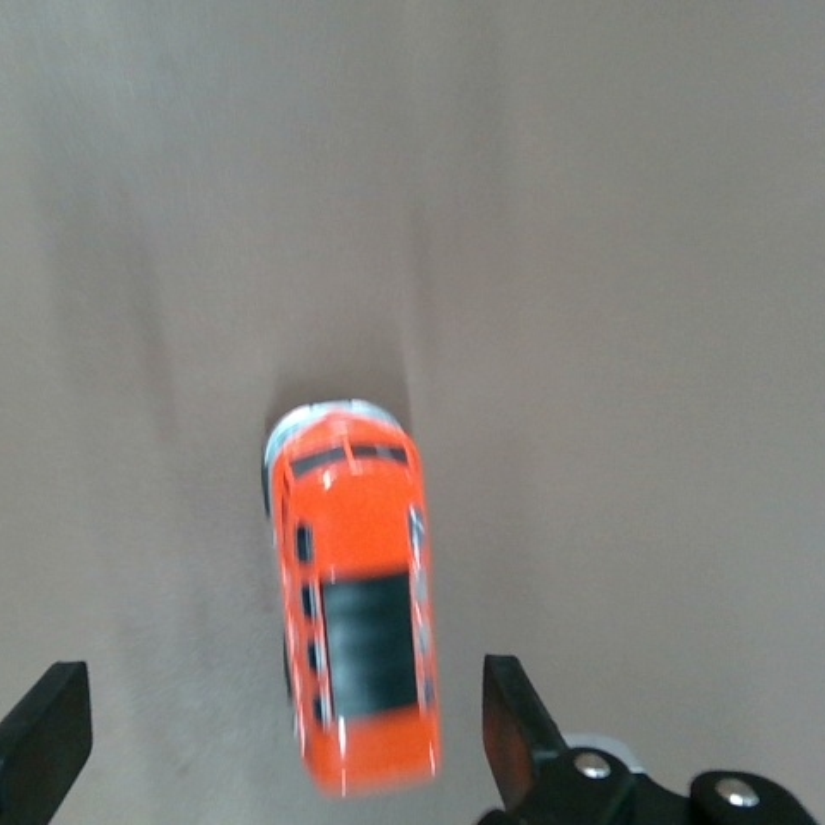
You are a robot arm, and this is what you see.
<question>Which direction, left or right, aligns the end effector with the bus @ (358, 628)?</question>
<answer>right</answer>
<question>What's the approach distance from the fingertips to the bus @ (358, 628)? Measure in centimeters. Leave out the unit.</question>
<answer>3.2</answer>
